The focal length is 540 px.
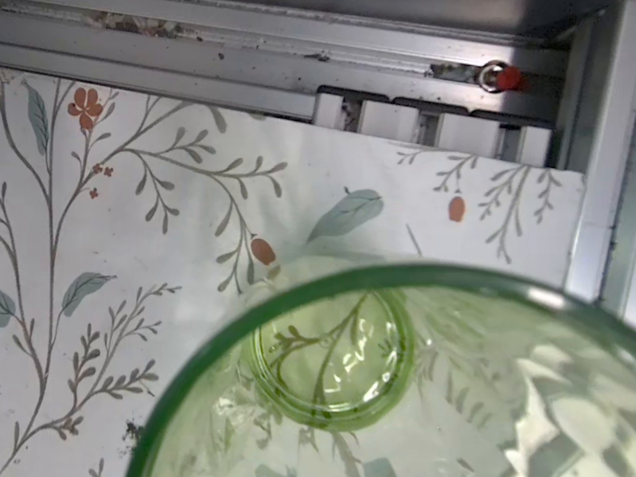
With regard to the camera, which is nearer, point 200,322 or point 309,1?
point 200,322

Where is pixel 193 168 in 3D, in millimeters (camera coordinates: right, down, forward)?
(-51, -26, 210)

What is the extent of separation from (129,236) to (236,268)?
46mm

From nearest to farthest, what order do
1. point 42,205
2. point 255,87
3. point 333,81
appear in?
point 42,205, point 255,87, point 333,81

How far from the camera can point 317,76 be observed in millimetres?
250

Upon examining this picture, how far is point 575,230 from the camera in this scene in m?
0.223

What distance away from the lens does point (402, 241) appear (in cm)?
21.8

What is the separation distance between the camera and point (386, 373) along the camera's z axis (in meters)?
0.217

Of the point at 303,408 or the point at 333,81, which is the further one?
the point at 333,81

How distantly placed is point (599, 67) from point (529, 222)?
0.058 metres

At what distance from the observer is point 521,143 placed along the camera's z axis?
0.778 ft

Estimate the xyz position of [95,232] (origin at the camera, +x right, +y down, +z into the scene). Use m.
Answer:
(-0.092, -0.002, 0.208)

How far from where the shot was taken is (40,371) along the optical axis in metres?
0.208

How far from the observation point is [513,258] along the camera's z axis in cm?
22.1

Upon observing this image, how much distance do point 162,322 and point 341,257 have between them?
7.5 centimetres

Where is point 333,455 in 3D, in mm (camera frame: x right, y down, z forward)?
(3, 77, 218)

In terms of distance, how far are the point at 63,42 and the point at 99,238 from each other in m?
0.099

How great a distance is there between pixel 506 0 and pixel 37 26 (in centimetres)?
20.2

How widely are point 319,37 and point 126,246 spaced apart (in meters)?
0.123

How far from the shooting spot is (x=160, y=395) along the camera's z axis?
21.1 cm

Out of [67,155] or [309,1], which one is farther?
[309,1]

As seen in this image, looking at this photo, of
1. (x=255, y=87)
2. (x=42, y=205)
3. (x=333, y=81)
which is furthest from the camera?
(x=333, y=81)

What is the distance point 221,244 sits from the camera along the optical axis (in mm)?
213
